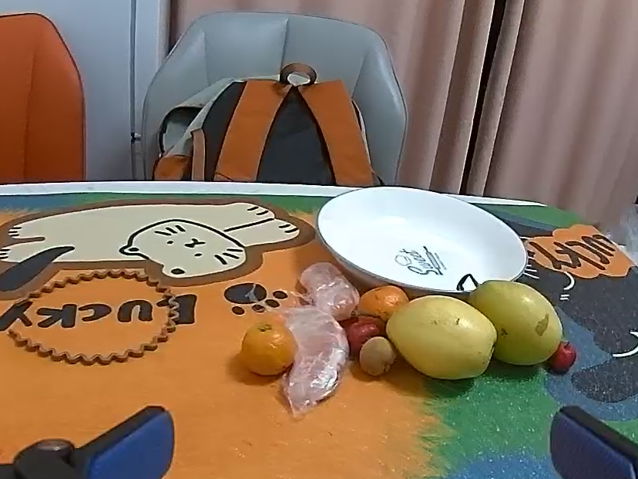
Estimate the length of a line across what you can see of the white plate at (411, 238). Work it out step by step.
Actual span: about 20.4 cm
Edges: (316, 221), (526, 261)
Span in the image = sqrt((526 - 316)^2 + (261 - 221)^2) = 214 px
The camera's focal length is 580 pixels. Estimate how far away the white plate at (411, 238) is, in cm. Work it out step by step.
Depth = focal length * actual span / span in the image = 580 * 20.4 / 214 = 55.3 cm
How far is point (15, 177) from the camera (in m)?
1.000
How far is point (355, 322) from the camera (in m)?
0.463
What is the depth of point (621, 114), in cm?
194.9
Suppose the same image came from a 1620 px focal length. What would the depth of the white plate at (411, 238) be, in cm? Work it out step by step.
Depth = focal length * actual span / span in the image = 1620 * 20.4 / 214 = 154.4 cm
